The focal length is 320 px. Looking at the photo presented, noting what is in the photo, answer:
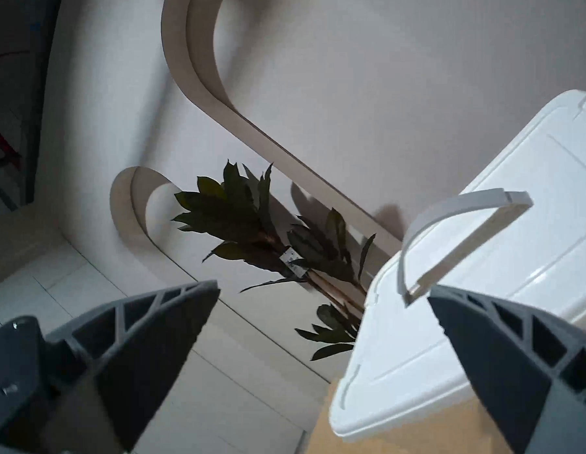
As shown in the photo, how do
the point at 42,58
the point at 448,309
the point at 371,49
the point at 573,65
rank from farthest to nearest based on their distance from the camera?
the point at 42,58 > the point at 371,49 > the point at 573,65 > the point at 448,309

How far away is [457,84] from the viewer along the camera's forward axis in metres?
1.172

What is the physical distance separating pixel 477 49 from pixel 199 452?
2.719 metres

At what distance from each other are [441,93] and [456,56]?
217 mm

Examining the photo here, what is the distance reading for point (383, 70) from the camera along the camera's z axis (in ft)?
4.173

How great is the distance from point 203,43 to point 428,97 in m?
1.174

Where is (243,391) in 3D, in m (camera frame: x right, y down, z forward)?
(-0.394, 1.289, 2.506)

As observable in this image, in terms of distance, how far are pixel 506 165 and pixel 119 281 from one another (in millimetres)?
2777

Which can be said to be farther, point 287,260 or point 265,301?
point 265,301

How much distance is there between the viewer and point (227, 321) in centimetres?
236.2

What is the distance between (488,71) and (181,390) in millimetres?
2632

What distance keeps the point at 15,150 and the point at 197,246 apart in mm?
1989

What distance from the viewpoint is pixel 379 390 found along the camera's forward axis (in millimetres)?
231

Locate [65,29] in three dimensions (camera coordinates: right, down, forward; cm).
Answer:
(-140.6, -116.3, 165.4)

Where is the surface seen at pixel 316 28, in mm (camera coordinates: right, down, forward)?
(94, -883, 1303)

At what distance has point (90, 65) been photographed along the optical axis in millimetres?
1688

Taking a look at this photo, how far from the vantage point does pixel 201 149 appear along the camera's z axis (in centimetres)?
162.3

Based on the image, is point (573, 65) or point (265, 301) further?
point (265, 301)

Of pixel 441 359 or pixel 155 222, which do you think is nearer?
pixel 441 359

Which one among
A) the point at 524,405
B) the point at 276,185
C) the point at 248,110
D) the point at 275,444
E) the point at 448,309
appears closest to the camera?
the point at 524,405

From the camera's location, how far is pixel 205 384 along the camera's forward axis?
2403 millimetres

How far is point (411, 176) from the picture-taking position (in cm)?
144.6

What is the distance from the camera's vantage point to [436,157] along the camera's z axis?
135.3cm
